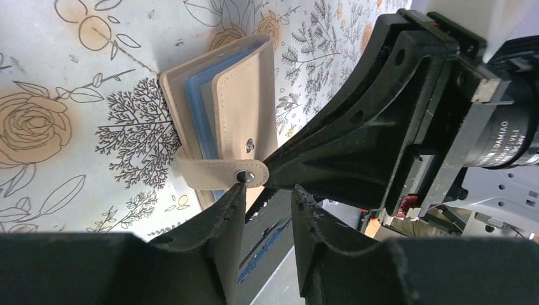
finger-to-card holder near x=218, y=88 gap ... 5.9 centimetres
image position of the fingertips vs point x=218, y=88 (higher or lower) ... lower
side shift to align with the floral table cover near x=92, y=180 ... 7.7 centimetres left
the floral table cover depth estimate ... 12.1 centimetres
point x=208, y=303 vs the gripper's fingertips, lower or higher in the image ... lower
